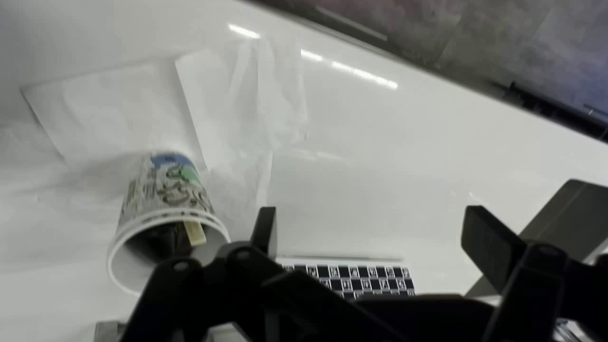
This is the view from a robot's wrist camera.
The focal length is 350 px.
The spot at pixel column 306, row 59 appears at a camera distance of 13.6 inches.
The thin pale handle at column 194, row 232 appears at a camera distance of 9.6 inches.
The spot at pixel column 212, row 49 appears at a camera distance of 12.1 inches.
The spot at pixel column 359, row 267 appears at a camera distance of 22.4 inches.
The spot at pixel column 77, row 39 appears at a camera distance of 10.5 inches.
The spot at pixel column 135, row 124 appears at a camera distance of 12.5 inches.
